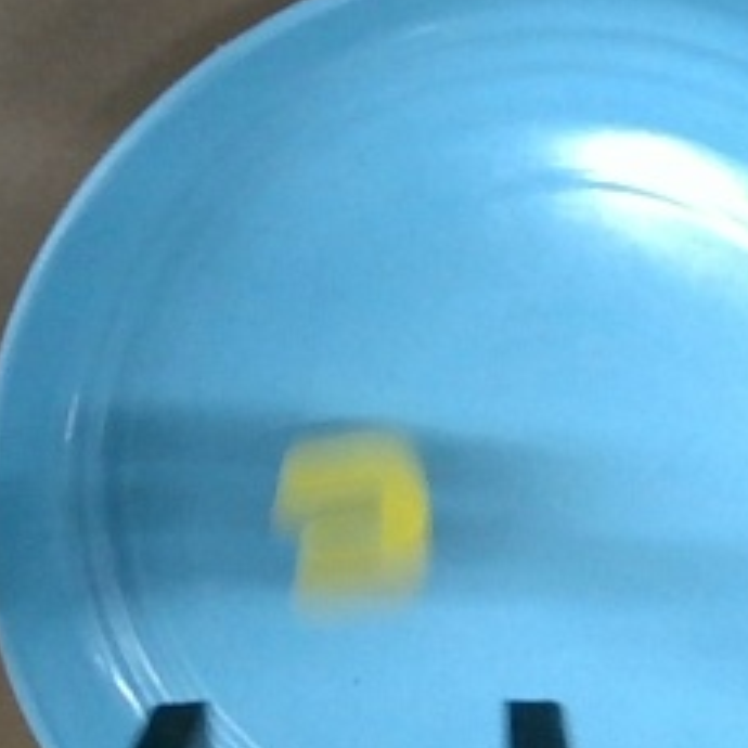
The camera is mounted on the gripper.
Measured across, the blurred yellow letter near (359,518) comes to 2.9 cm.
